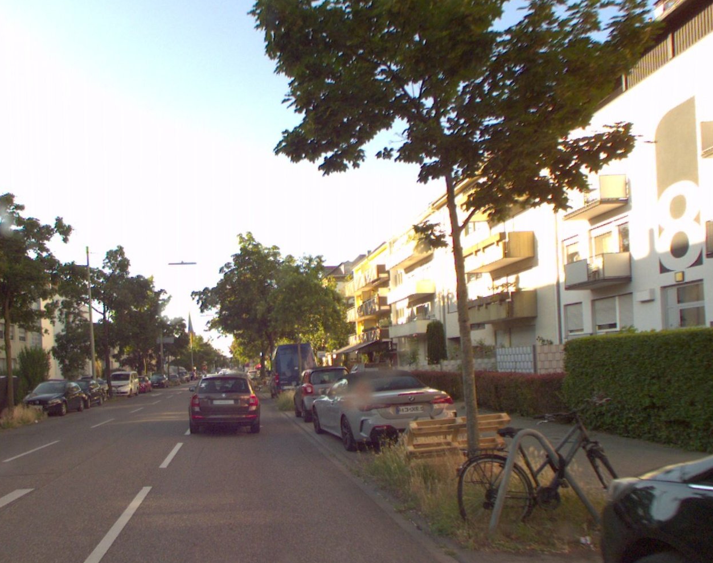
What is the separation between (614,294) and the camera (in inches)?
933

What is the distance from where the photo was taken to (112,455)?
29.6 feet

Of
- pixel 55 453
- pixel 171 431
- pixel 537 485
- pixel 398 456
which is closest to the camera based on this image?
pixel 537 485

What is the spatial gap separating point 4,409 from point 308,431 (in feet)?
40.9

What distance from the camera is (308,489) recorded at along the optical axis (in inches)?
267

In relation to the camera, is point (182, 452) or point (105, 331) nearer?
point (182, 452)

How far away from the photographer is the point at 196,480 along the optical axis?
23.1 feet

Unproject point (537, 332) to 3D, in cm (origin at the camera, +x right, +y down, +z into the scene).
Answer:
(805, 255, 2875)

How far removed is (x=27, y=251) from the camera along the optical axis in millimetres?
18554

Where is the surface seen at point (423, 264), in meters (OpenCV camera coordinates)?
(4.36, -1.08, 43.28)

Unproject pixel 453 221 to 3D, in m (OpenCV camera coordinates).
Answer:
(1.05, -0.67, 7.29)

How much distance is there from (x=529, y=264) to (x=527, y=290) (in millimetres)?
1554

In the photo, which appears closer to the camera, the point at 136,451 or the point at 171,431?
the point at 136,451

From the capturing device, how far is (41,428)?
1522 cm

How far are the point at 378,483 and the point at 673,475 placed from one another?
4.54 m

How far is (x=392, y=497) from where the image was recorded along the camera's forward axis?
20.9 ft

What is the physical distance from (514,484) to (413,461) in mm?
1944

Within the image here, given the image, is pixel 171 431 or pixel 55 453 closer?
pixel 55 453

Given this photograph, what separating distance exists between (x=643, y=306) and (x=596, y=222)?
13.5ft

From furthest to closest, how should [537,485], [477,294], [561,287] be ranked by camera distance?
[477,294], [561,287], [537,485]

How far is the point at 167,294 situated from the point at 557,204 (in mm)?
45232

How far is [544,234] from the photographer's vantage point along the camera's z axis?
28.3 metres

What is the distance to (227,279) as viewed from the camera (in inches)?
1435
